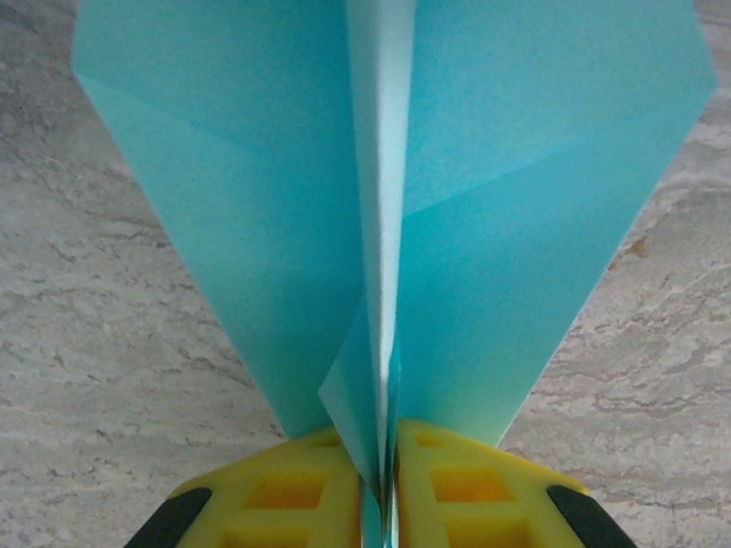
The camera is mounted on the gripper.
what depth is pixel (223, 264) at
around 7.6 cm
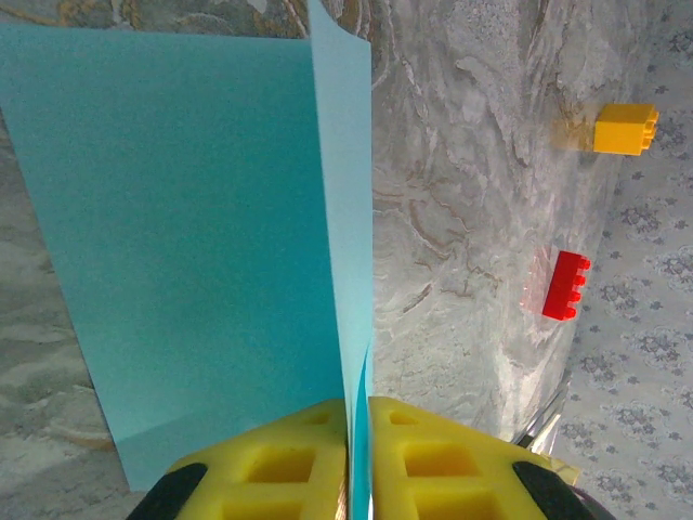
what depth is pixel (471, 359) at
around 28.0 cm
